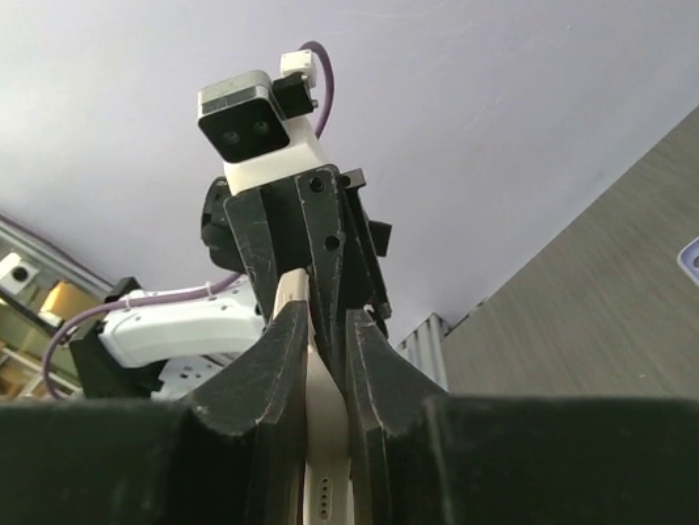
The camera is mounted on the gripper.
The distance between the lens and the spot at pixel (253, 116) is 27.3 cm.
Seen from the camera, the spot at pixel (345, 163) lies at a depth of 72.1 cm.
The spot at pixel (593, 457) and the spot at pixel (345, 163) sit about 70.5 cm from each other.
The actual distance between the spot at pixel (80, 358) and the spot at pixel (87, 171) is close to 37.8 cm.
Seen from the camera, the spot at pixel (481, 315) lies at a depth of 72.1 cm.
The front-to-back separation from the spot at pixel (593, 457) back to the spot at pixel (87, 171) is 71.1 cm.
